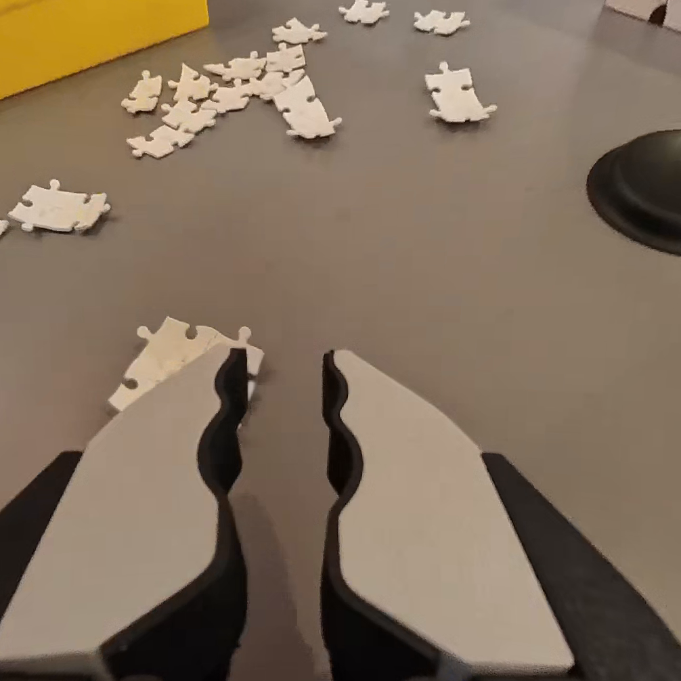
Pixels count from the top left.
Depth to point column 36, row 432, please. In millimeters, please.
~218 mm.

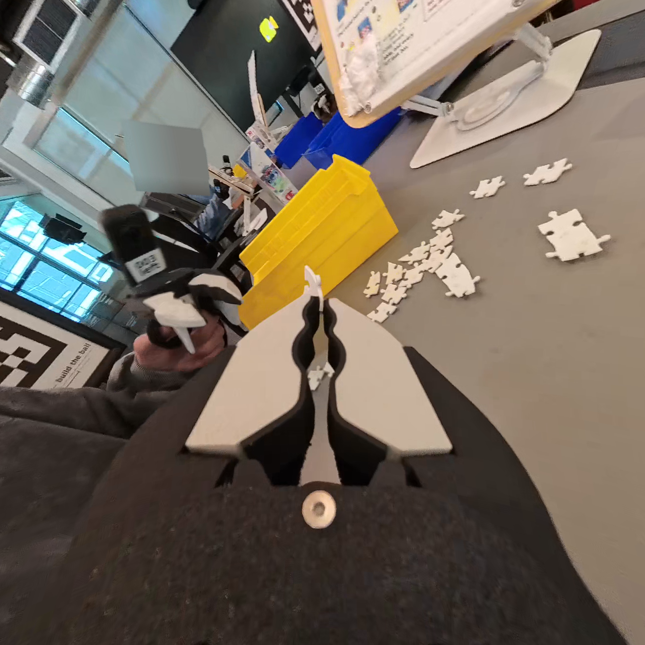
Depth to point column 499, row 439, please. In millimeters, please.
~66 mm.

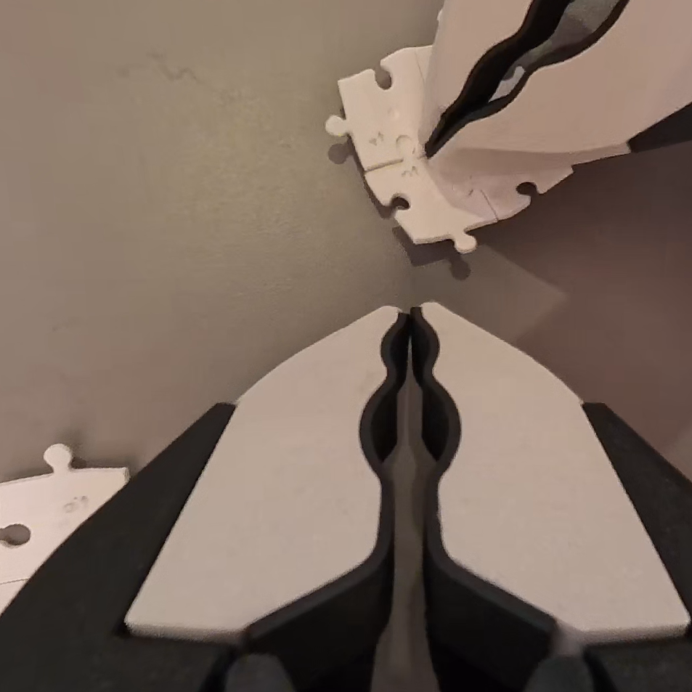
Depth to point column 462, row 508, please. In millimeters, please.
~75 mm.

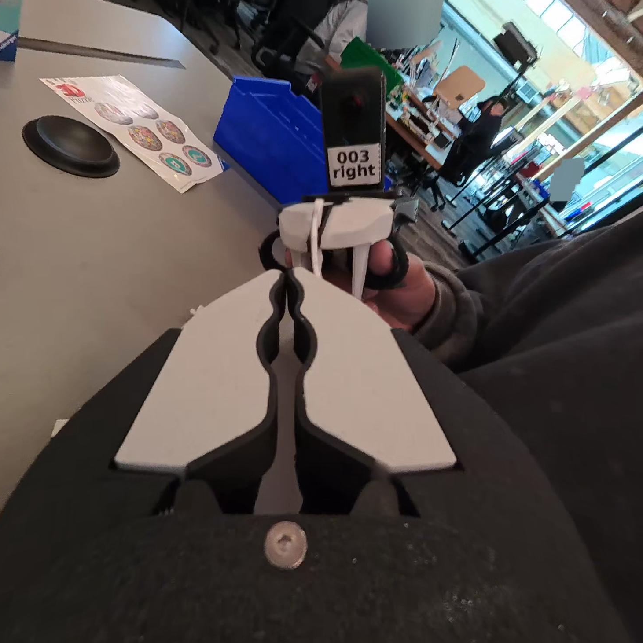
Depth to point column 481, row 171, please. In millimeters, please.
~4814 mm.

